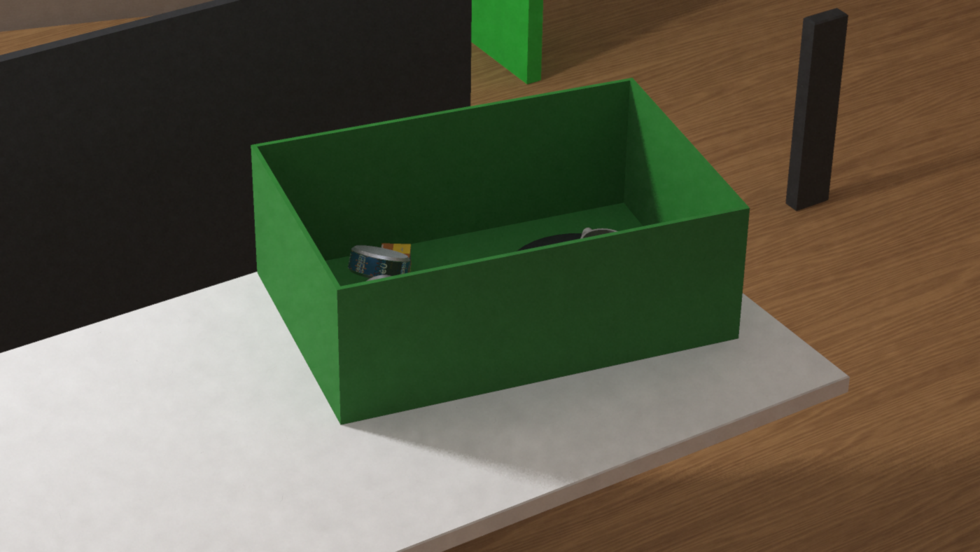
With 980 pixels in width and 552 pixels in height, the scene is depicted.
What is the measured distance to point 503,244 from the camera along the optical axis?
3574 millimetres

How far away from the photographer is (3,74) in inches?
139.01

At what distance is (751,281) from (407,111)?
1.424 metres

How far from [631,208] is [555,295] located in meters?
0.480

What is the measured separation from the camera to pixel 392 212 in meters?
3.527

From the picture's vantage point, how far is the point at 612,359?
3.310m

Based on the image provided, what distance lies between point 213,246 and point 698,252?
3.235ft

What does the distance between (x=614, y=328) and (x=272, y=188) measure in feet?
1.700

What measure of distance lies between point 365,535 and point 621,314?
0.518m

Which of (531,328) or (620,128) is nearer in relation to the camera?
(531,328)

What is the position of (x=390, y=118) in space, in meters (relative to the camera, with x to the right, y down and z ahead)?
(-0.169, -0.267, 3.980)

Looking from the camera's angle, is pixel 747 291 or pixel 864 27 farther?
pixel 864 27

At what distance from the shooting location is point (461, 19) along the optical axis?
3.962m

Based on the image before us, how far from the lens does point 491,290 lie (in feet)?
10.386

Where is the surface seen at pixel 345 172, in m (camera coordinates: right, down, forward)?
(-0.213, -0.152, 3.459)

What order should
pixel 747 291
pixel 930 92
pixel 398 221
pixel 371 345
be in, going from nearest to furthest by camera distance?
pixel 371 345, pixel 398 221, pixel 747 291, pixel 930 92

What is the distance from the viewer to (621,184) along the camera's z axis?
3658 millimetres

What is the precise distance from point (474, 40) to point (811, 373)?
2.926 metres

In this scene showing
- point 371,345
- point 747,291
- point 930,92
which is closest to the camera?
point 371,345

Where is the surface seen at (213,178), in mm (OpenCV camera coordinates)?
(-451, -158, 3839)

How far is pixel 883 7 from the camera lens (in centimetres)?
631.5

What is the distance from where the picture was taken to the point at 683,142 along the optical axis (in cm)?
341.3

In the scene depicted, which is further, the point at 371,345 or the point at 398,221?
the point at 398,221
